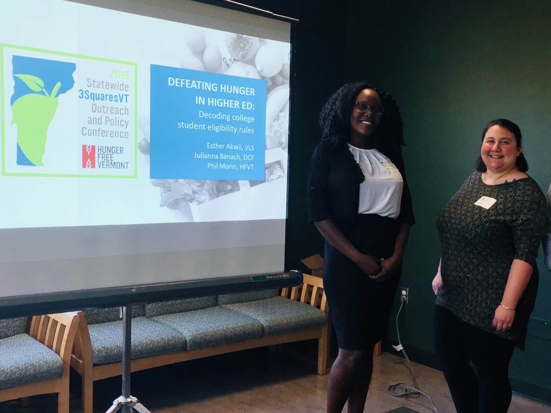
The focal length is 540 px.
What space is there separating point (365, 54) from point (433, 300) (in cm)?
190

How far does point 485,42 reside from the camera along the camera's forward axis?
336 cm

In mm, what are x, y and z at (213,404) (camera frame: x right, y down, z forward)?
(-337, 1081, 2960)

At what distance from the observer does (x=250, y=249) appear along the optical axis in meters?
2.11

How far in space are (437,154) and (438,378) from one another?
1.48 m

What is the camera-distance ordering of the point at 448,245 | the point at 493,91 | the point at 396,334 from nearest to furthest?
the point at 448,245 → the point at 493,91 → the point at 396,334

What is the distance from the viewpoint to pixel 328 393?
219 cm

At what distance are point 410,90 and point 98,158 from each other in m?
2.67

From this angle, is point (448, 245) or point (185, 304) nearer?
point (448, 245)

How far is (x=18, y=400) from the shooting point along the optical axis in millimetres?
2905

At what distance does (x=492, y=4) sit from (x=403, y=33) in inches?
27.1

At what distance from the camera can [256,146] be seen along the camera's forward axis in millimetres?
2090

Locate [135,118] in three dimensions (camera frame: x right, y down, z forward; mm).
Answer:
(-450, -285, 1789)

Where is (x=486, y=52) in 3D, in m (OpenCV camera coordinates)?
(1.31, -0.96, 3.36)

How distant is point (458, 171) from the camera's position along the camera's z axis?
351 centimetres

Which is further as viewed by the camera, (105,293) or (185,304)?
(185,304)

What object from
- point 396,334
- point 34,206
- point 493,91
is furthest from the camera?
point 396,334

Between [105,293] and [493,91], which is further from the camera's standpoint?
[493,91]

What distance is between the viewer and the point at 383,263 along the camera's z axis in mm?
2112

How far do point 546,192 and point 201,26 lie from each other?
7.25 ft

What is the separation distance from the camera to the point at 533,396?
3101 mm

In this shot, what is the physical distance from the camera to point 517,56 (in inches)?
126

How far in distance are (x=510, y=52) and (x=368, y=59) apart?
1146 mm
